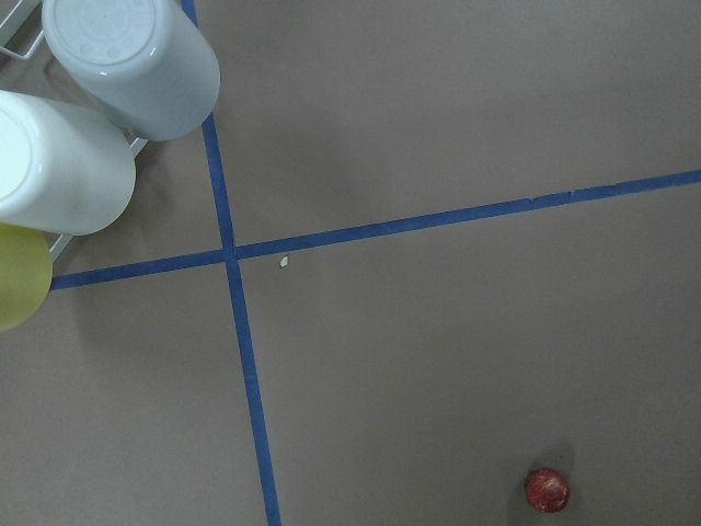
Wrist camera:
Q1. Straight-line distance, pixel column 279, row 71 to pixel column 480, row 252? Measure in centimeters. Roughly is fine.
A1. 20 centimeters.

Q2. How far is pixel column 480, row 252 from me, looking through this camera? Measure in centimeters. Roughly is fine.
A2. 39 centimeters.

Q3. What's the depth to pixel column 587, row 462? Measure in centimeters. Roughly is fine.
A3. 39 centimeters.

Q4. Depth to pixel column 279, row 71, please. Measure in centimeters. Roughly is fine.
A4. 38 centimeters.

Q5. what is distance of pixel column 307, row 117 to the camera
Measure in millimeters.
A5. 383 millimeters.

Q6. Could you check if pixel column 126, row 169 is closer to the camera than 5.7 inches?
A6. No.

